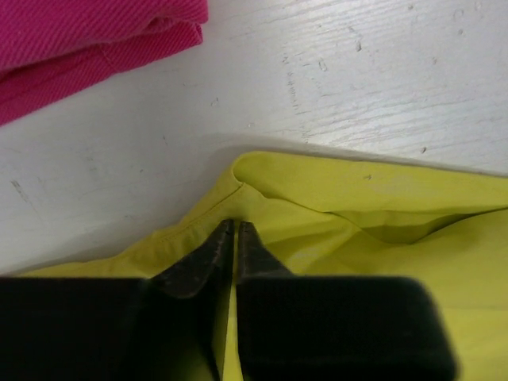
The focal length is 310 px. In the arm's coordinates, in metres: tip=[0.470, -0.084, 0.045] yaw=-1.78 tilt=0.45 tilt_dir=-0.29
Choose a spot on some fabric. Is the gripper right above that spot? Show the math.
Fabric: pixel (262, 186)
Spot straight below the gripper: (236, 228)
Error right in the picture ≈ 0.012 m
Error up in the picture ≈ 0.015 m
Picture right, in the arm's axes = (cos(yaw), sin(yaw)) = (cos(-1.78), sin(-1.78)) = (-0.208, -0.978)
Picture up, in the arm's axes = (-sin(yaw), cos(yaw)) = (0.978, -0.208)
Move = error right × picture right + error up × picture up = 0.012 × (-0.208, -0.978) + 0.015 × (0.978, -0.208) = (0.012, -0.015) m
Target = tip + move = (0.470, -0.084) + (0.012, -0.015) = (0.482, -0.099) m
Distance to move = √(0.012² + (-0.015)²) = 0.019 m
Lined up (within 0.02 m)? 0.019 < 0.02, so yes
